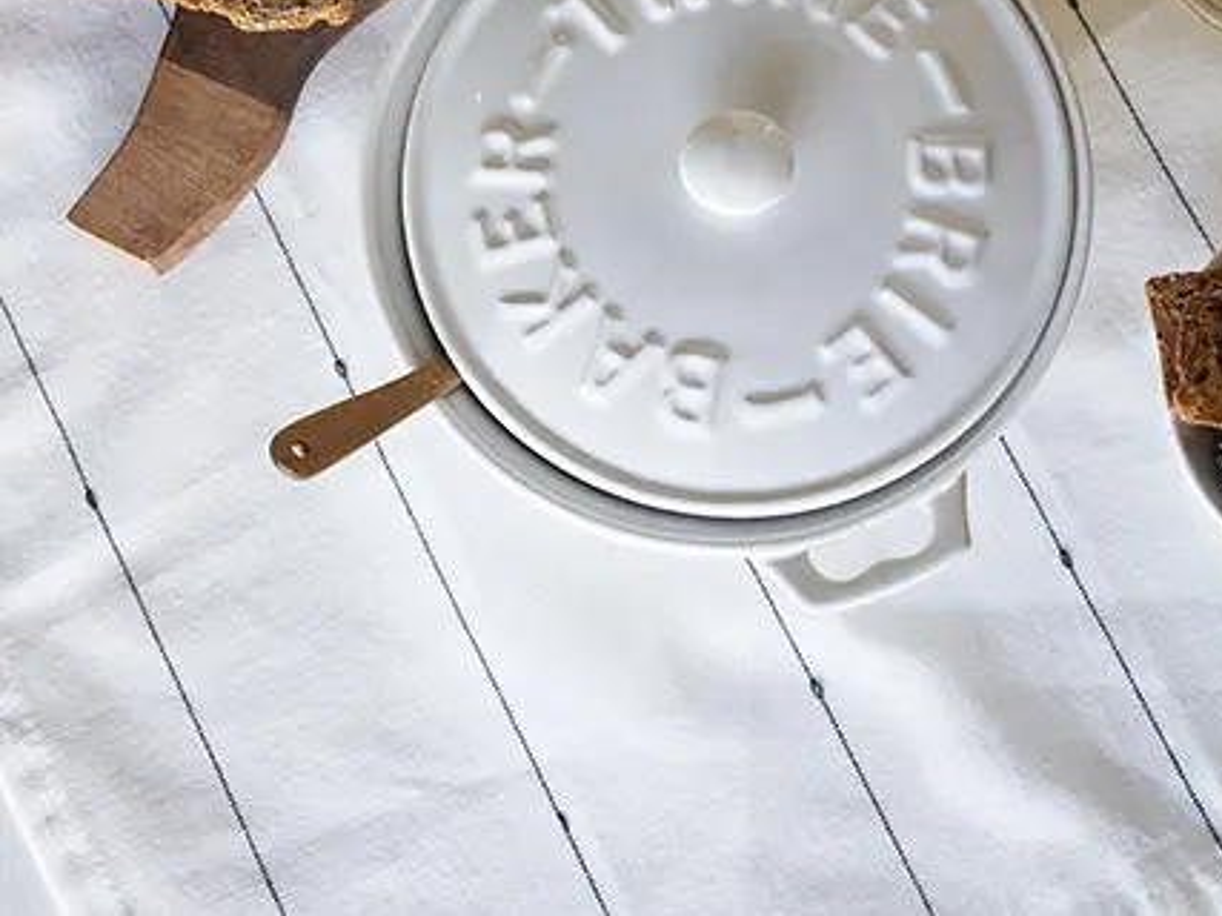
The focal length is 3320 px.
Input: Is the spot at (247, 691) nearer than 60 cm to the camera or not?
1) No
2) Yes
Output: 1)
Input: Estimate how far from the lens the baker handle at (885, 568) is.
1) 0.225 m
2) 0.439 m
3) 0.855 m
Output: 3)
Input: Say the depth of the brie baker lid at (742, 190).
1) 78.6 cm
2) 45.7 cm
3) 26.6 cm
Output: 1)
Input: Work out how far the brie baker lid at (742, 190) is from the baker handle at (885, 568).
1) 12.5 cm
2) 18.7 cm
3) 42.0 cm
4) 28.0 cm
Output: 1)
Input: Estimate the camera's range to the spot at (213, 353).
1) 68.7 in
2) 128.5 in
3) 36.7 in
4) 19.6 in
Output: 3)
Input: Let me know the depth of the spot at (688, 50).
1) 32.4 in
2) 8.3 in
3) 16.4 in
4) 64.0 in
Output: 1)
